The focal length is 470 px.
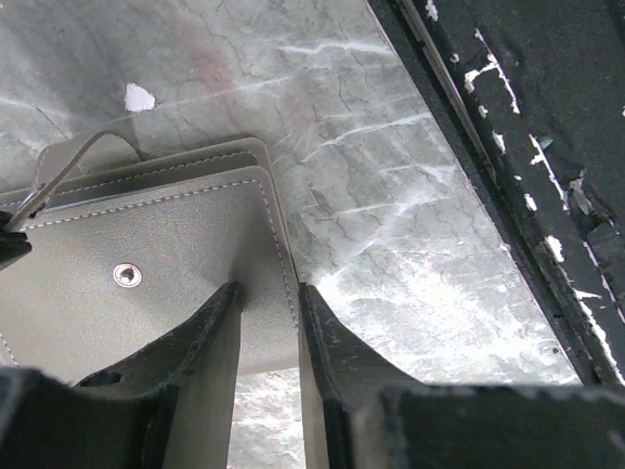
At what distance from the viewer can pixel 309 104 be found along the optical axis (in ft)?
0.463

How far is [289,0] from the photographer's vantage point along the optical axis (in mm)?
131

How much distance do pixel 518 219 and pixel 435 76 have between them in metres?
0.052

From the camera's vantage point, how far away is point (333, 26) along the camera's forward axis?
0.436ft

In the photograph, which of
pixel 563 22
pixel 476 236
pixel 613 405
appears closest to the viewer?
pixel 613 405

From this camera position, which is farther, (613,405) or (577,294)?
(577,294)

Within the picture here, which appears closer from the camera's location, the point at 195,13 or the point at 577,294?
the point at 195,13

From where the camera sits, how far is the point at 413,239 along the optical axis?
15.5 centimetres

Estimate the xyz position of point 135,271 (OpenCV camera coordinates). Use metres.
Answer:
(-0.056, 0.012, 0.144)

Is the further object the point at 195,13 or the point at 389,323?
the point at 389,323

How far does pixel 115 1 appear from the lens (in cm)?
13.3

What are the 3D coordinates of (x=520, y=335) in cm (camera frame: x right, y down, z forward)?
(7.2, 3.5, 16.6)

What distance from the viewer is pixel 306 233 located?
0.156 metres

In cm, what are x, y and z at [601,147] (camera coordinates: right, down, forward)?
(8.4, -2.5, 14.0)

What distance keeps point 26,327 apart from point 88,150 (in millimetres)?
63

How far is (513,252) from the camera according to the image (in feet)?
0.508

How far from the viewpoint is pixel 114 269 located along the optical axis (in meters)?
0.144

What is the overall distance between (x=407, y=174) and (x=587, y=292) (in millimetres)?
72

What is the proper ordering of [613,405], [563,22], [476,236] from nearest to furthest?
[613,405], [563,22], [476,236]

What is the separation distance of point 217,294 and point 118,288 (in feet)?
0.131

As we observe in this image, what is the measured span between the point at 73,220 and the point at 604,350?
181 millimetres

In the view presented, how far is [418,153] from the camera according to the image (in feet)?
0.475

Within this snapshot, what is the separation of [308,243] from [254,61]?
60 millimetres
